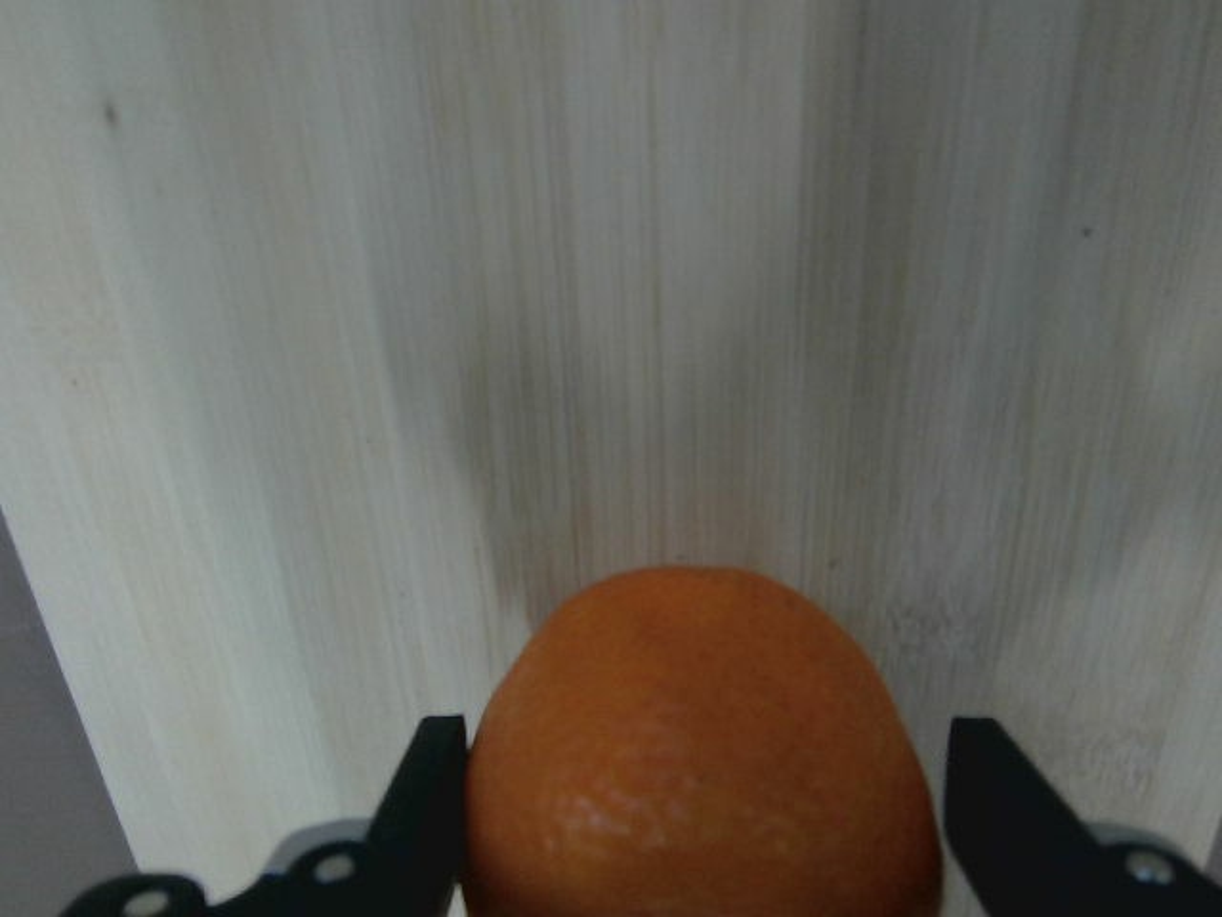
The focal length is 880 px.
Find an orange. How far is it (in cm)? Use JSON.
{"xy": [694, 749], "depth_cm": 10.9}
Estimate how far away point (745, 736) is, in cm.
11.2
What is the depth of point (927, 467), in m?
0.145
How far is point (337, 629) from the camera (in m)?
0.168
